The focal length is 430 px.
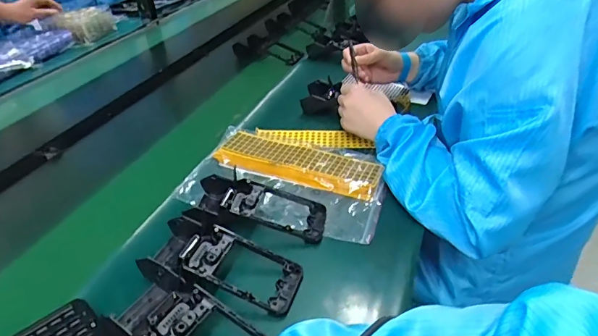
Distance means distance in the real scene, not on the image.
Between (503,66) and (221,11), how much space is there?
6.032ft

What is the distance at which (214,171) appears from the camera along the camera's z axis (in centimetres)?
66.8

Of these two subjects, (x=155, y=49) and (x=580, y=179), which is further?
(x=155, y=49)

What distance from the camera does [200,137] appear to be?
0.81 meters

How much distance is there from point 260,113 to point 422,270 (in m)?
0.42

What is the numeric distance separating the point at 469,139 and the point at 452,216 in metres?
0.10

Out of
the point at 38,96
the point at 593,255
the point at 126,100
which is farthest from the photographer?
the point at 593,255

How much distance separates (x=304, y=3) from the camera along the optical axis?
164.9 cm

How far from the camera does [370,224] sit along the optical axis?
56.6 centimetres

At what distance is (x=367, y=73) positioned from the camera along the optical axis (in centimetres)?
84.0

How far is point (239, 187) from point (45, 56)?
3.206 feet

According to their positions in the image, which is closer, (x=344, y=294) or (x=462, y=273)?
(x=344, y=294)

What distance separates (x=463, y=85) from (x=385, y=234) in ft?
0.70

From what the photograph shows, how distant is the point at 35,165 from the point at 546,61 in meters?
0.80

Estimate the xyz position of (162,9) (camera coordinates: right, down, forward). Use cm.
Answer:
(-51.2, -59.4, 161.2)

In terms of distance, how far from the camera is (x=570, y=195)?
0.63 m

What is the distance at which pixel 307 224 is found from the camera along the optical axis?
22.51 inches

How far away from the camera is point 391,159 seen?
0.62 m

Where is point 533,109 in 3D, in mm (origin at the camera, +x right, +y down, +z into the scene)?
(265, -66, 486)

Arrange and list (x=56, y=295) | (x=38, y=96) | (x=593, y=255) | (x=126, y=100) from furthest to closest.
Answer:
(x=593, y=255), (x=38, y=96), (x=126, y=100), (x=56, y=295)

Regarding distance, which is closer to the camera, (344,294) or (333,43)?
(344,294)

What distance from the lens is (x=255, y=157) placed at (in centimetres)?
67.9

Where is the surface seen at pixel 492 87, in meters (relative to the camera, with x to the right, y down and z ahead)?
(0.229, -0.095, 0.509)
